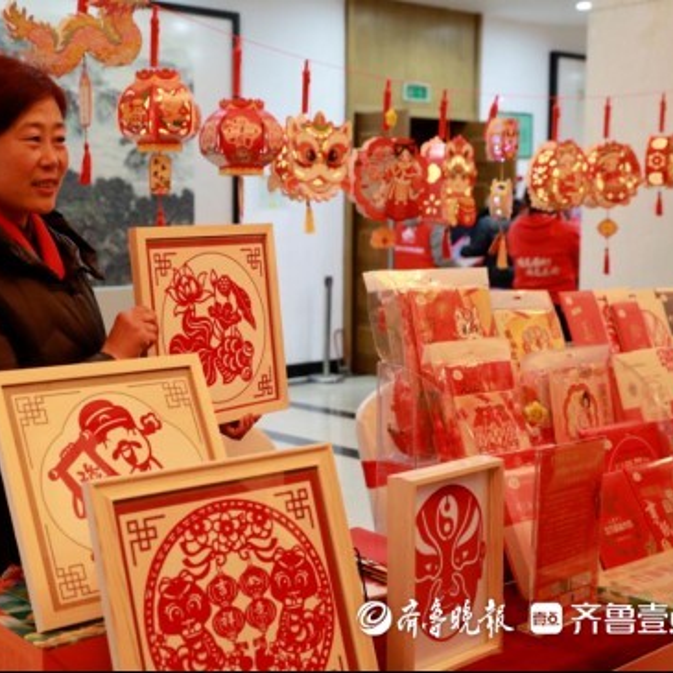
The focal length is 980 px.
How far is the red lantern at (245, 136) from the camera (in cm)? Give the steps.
Edge pixels: (198, 136), (283, 136)
Actual size: about 25.2 cm
Size in pixels = 283 - 198 = 85 px
Distance = focal length * actual size / size in pixels = 980 * 25.2 / 85 = 290.5 cm
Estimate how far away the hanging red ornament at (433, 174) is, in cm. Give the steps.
Edge pixels: (434, 135), (433, 222)
Actual size: about 31.9 cm
Size in pixels = sqrt((434 - 433)^2 + (222 - 135)^2) = 87 px
Distance = focal length * actual size / size in pixels = 980 * 31.9 / 87 = 359.3 cm
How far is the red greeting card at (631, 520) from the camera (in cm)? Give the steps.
Edge pixels: (604, 474), (633, 561)
Actual size: about 13.9 cm
Size in pixels = sqrt((633 - 604)^2 + (561 - 474)^2) = 92 px
Distance = focal length * actual size / size in pixels = 980 * 13.9 / 92 = 148.1 cm
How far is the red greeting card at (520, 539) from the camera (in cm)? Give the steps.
Edge pixels: (521, 465), (521, 593)
Actual size: about 18.2 cm
Size in pixels = 593 - 465 = 128 px
Distance = focal length * actual size / size in pixels = 980 * 18.2 / 128 = 139.3 cm
